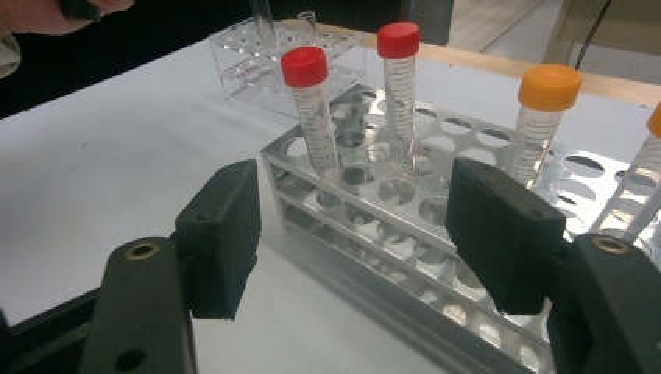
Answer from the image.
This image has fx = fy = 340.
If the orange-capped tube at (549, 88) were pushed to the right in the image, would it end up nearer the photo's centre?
no
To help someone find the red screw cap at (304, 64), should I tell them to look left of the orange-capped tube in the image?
yes
